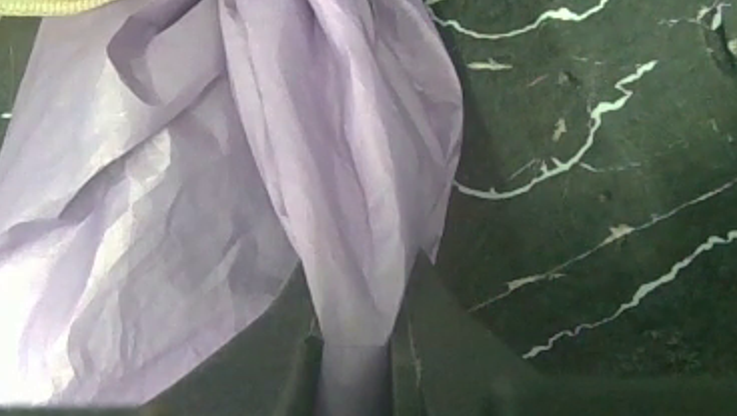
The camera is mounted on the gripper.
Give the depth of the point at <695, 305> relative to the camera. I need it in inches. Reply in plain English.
5.3 inches, roughly.
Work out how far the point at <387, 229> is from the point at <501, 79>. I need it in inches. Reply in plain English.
Close to 1.8 inches.
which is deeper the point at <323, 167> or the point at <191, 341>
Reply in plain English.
Looks like the point at <191, 341>.
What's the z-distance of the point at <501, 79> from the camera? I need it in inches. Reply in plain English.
It's roughly 5.8 inches from the lens.
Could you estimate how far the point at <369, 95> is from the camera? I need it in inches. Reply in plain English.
It's 4.7 inches away.
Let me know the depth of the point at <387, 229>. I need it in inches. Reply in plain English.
It's roughly 4.5 inches from the lens.
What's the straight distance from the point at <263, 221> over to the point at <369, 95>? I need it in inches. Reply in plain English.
Straight line: 1.3 inches.
